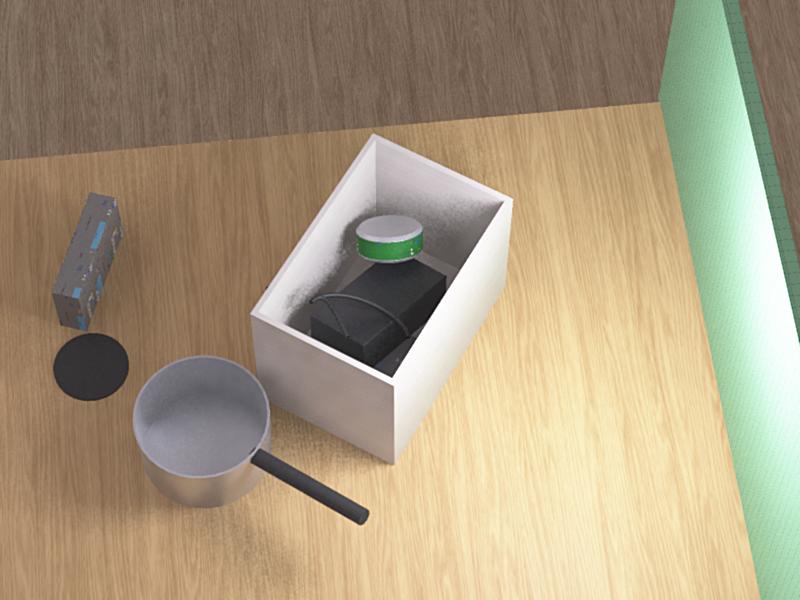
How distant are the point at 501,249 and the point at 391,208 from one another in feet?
0.586

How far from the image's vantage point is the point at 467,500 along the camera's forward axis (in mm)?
2799

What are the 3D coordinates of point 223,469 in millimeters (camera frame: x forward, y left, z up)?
(2815, 224, -215)

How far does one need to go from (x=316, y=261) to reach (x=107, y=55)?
4.799ft

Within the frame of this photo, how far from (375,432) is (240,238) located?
37.8cm

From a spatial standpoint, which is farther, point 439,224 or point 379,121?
point 379,121

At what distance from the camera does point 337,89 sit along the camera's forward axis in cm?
410.4

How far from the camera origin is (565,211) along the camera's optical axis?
301.0 cm

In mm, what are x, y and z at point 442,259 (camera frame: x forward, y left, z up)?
(2964, -57, 54)

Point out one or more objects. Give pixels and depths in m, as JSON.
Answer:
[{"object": "box", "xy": [87, 261], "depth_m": 2.866}, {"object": "can", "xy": [389, 239], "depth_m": 2.799}]

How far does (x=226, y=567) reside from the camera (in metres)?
2.753

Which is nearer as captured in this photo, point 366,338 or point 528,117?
point 366,338

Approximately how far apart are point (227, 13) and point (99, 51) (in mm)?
252

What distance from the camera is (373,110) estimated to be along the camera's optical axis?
13.389 feet

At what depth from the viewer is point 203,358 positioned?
2.792 m

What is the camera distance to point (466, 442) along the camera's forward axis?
2839mm

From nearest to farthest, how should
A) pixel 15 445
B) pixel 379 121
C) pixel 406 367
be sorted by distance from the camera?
pixel 406 367
pixel 15 445
pixel 379 121

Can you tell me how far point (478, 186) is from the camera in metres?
2.769
